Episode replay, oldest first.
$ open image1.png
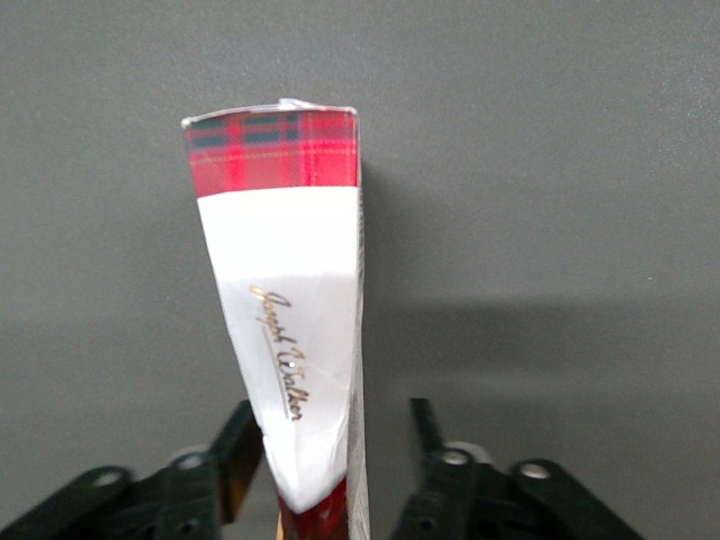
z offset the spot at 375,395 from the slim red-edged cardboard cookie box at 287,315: 12cm
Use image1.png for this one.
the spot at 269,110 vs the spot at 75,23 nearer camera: The spot at 269,110
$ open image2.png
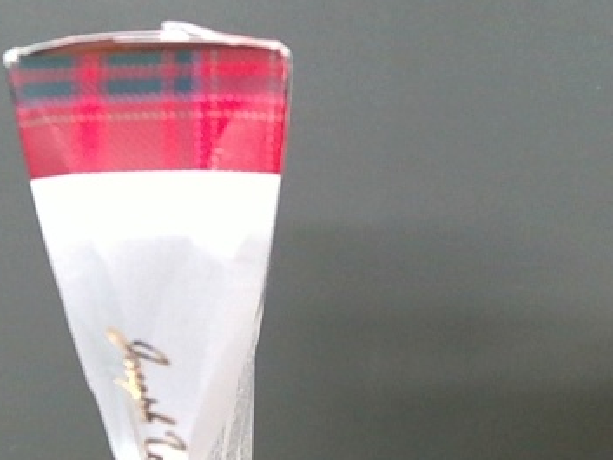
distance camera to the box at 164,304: 11cm
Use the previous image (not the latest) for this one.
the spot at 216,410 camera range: 22cm
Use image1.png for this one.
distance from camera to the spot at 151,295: 21cm
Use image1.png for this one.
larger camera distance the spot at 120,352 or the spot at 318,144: The spot at 120,352
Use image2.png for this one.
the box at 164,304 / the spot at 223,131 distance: 3cm
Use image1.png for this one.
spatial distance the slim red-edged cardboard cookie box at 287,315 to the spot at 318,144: 4cm
